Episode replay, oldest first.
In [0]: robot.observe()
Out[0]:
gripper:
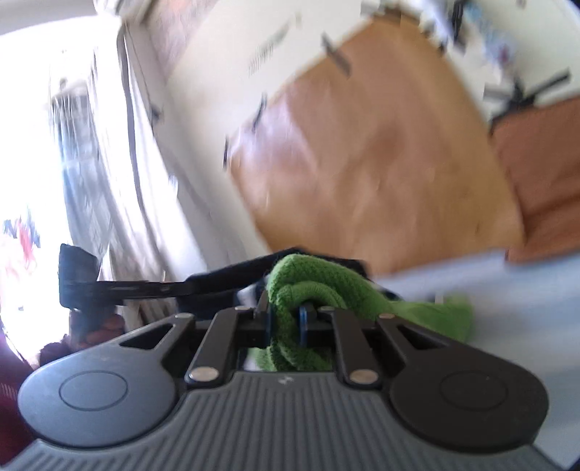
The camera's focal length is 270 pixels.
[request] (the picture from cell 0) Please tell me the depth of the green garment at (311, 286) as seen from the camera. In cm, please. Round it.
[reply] 12 centimeters from the camera.
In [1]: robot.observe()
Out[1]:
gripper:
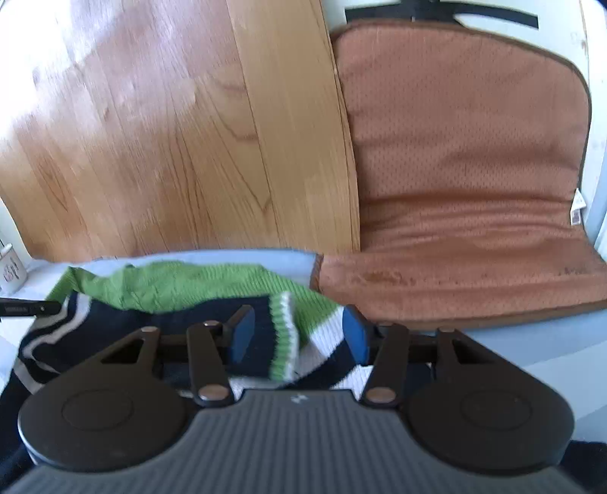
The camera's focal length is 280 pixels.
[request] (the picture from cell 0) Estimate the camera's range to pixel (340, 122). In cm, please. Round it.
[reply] It's roughly 72 centimeters from the lens.
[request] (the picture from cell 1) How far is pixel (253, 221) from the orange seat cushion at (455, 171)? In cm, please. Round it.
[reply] Around 27 centimeters.
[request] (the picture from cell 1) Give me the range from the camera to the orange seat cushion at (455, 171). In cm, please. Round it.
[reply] It's 30 centimeters away.
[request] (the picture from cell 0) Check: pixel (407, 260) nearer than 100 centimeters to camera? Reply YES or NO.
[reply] YES.
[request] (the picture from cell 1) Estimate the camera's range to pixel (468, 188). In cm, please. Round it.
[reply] It's 30 centimeters away.
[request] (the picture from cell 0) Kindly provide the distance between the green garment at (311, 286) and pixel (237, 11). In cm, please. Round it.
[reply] approx 114 centimeters
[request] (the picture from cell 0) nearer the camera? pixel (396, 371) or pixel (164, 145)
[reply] Pixel (396, 371), by the look of it.
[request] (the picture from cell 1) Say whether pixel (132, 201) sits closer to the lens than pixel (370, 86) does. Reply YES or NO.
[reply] NO.
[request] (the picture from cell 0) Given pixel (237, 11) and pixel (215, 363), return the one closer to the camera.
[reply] Pixel (215, 363), I think.
